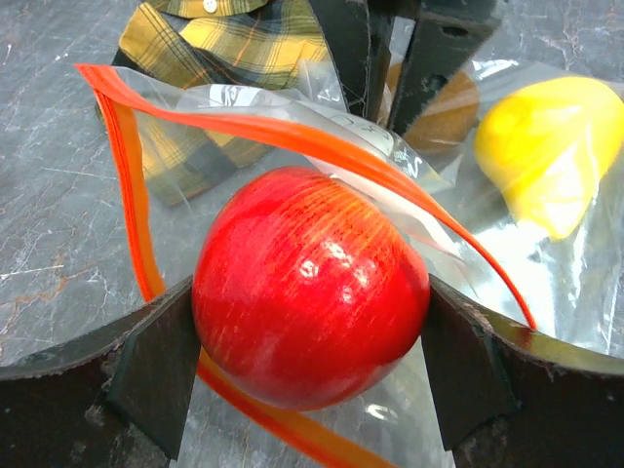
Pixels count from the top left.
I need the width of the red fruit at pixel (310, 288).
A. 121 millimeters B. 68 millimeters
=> B
